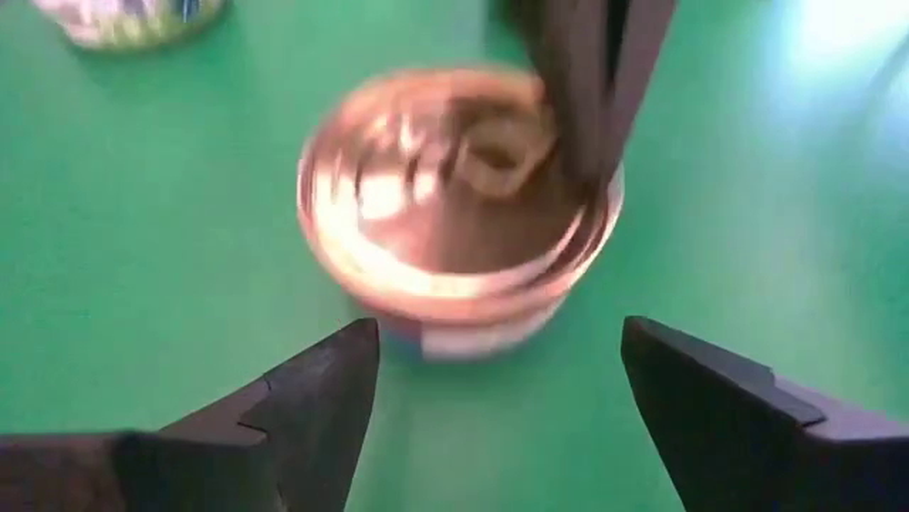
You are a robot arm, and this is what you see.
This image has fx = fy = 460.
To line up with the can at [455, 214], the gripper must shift left.
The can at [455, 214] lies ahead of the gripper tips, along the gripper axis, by 0.8 inches.
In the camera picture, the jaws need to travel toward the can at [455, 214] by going up.
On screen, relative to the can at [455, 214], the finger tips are lower.
